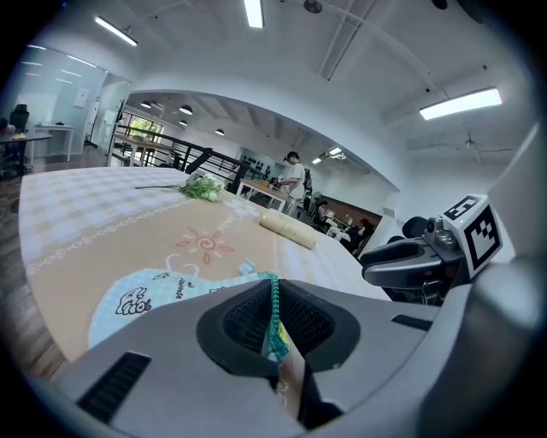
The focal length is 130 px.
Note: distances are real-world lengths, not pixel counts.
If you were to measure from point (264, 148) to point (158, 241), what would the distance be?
489.8 centimetres

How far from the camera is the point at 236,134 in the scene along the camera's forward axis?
4128 millimetres

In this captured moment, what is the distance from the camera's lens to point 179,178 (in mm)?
589

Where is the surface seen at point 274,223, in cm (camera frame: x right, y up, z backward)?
(0.8, -1.6, -47.7)

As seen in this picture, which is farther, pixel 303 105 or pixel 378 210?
pixel 378 210

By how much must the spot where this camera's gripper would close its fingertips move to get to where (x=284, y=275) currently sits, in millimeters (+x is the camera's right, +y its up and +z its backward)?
(18, -73, -167)

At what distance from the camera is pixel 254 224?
0.475 metres

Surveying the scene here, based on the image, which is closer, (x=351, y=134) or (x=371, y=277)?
(x=371, y=277)

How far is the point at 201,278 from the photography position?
0.585ft

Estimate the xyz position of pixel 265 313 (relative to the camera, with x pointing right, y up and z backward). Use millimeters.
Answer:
(-6, -74, -88)

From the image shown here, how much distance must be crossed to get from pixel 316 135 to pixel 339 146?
1.875 feet

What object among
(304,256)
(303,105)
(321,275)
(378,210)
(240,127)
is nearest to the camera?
(321,275)

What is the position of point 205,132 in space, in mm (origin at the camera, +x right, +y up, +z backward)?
(-2528, 3290, -4008)

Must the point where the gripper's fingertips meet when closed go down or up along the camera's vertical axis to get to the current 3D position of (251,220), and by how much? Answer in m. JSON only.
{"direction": "up", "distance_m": 0.050}

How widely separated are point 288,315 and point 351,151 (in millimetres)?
3290

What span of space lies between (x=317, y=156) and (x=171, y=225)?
17.106ft

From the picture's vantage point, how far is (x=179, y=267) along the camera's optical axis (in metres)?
0.174

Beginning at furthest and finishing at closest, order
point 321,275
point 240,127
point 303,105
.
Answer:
point 240,127 → point 303,105 → point 321,275

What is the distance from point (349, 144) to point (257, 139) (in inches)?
124.65

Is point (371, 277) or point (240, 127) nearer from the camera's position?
point (371, 277)

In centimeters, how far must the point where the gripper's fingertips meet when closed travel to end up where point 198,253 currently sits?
18.8

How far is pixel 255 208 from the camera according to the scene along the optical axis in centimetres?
68.6

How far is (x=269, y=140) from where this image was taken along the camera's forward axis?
4.238 metres

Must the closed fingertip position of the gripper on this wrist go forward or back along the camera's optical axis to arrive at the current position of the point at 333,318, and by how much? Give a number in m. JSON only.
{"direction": "back", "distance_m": 0.060}

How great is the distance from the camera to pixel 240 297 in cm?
7.2

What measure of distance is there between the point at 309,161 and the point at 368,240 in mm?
3425

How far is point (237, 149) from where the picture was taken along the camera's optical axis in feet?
14.092
